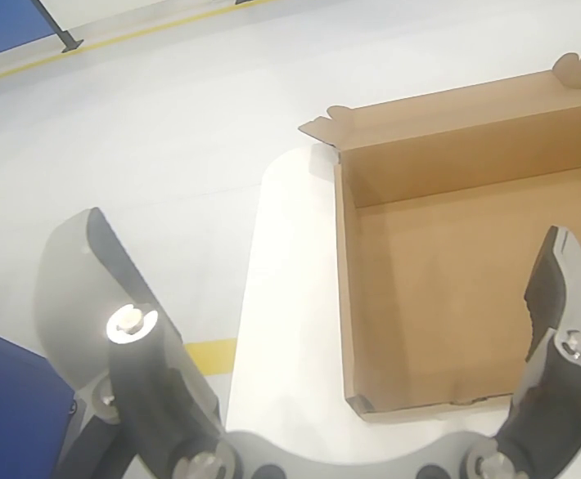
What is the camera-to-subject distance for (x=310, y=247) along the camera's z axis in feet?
1.35

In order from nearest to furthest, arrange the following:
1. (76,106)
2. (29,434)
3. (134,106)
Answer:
(29,434) → (134,106) → (76,106)

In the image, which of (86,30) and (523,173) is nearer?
(523,173)

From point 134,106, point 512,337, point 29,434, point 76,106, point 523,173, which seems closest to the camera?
point 512,337

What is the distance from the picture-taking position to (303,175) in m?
0.48

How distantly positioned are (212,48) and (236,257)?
1.74 m

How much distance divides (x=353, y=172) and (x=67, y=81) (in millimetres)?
3222

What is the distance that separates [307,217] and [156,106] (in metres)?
2.15

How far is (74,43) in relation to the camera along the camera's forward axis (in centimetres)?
337.1

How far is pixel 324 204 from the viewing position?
441mm

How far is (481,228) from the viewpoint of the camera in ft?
1.15

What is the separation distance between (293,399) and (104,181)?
1955 mm

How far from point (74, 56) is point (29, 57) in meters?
0.62

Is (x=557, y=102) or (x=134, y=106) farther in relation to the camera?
(x=134, y=106)

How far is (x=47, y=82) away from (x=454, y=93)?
11.018 ft

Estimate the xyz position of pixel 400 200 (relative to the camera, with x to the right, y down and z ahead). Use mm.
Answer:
(115, -40, 398)

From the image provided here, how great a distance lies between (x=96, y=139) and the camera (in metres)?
2.28

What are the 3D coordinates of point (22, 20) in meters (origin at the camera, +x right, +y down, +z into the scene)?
(-2.182, -1.778, 3.295)

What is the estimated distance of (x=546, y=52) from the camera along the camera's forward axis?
153.1 centimetres

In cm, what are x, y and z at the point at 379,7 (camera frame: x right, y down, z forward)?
(53.0, -142.2, 224.7)

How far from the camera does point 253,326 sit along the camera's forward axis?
0.37 m

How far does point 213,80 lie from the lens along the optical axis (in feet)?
7.51

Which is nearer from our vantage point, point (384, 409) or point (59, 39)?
point (384, 409)
